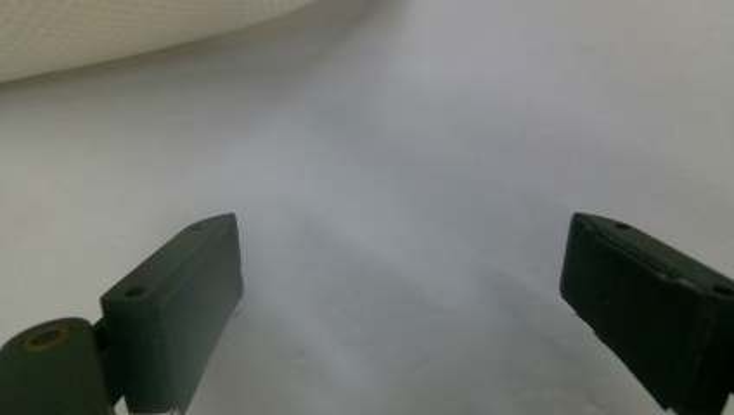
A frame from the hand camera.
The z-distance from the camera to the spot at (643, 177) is 14.0 cm.
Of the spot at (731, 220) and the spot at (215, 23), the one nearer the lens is the spot at (731, 220).
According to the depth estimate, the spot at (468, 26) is 18.2 cm from the camera.
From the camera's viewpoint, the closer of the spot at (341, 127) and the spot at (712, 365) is the spot at (712, 365).
